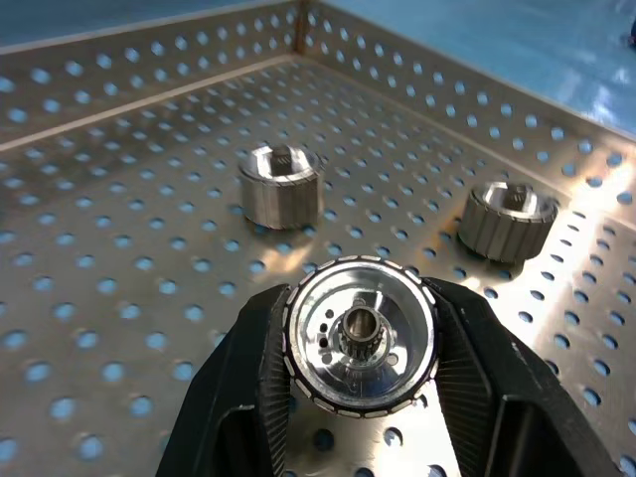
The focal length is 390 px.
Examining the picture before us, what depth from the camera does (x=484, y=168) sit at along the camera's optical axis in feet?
0.744

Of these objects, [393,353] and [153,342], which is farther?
[153,342]

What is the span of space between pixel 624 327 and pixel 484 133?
127mm

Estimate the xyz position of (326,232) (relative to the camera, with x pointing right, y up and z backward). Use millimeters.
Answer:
(4, 5, -181)

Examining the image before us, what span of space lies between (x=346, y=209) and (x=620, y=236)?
0.144 m

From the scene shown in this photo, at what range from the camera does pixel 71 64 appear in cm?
19.1

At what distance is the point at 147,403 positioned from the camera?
0.401ft

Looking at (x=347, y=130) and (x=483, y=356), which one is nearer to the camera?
(x=483, y=356)

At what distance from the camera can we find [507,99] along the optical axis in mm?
217

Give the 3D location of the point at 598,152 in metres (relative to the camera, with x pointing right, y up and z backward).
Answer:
(0.147, 0.048, -0.203)

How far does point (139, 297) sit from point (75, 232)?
0.151ft

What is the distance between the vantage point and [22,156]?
0.611ft

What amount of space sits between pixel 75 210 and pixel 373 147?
0.517 feet

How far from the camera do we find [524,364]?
0.067 meters

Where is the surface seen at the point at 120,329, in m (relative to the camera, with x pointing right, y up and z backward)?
(-0.070, -0.031, -0.137)

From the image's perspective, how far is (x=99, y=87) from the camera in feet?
0.675

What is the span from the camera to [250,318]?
0.291 ft

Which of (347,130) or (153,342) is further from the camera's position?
(347,130)

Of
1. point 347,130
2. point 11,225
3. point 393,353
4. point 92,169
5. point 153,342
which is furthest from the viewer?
point 347,130

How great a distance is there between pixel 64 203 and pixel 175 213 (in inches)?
1.92

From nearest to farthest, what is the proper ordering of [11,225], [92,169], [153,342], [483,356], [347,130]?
1. [483,356]
2. [153,342]
3. [11,225]
4. [92,169]
5. [347,130]

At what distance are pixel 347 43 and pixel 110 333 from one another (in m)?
0.230

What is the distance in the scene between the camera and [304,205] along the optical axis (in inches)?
6.71
